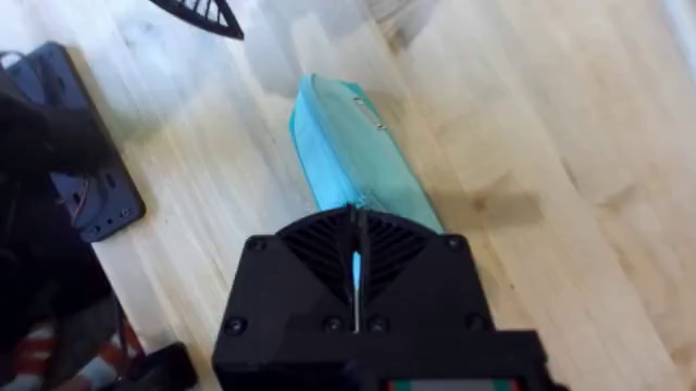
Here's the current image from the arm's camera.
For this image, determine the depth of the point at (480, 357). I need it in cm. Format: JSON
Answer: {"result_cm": 10.0}
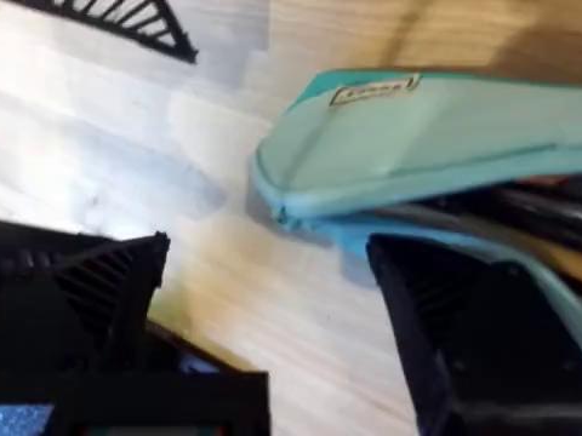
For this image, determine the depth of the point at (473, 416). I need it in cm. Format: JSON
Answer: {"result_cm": 10.3}
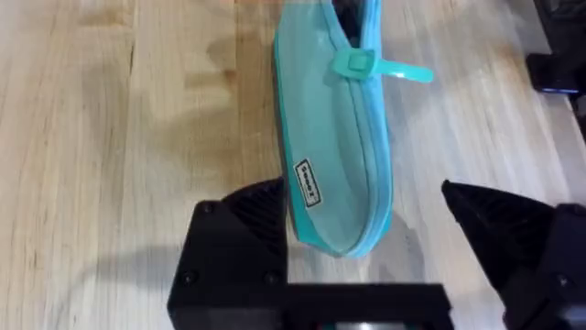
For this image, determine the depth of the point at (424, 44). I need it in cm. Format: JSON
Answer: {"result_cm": 35.8}
